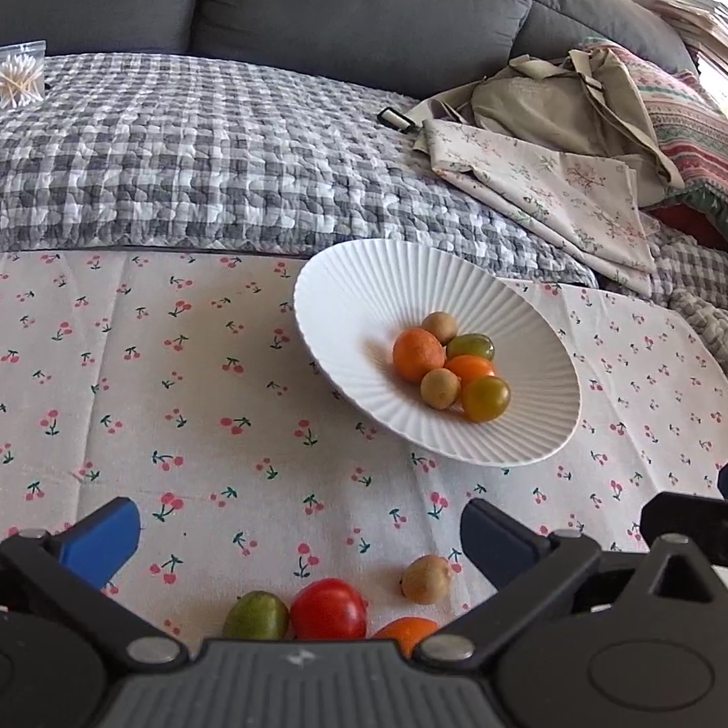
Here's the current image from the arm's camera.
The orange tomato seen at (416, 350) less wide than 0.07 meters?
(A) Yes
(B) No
A
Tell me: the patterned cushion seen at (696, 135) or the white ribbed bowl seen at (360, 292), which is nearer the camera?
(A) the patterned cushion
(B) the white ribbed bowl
B
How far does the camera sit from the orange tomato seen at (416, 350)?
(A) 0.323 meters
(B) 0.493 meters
A
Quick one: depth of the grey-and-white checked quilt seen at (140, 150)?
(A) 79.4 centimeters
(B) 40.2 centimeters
B
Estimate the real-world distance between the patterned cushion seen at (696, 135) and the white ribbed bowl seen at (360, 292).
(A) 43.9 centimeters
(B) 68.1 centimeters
B
